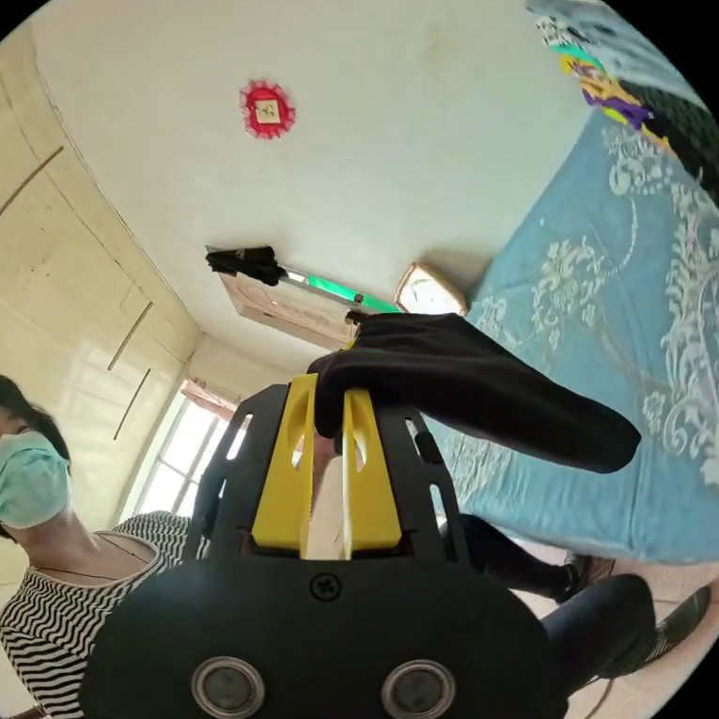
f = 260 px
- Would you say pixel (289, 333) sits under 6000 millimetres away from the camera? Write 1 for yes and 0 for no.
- 1
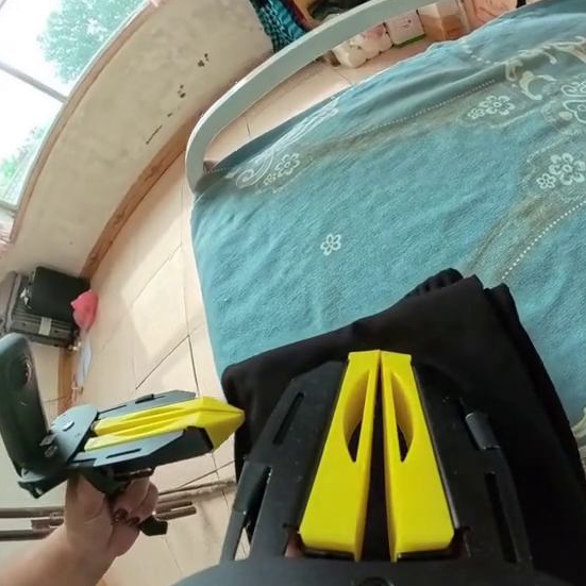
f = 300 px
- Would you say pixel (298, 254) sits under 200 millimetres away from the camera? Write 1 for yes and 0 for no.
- 0
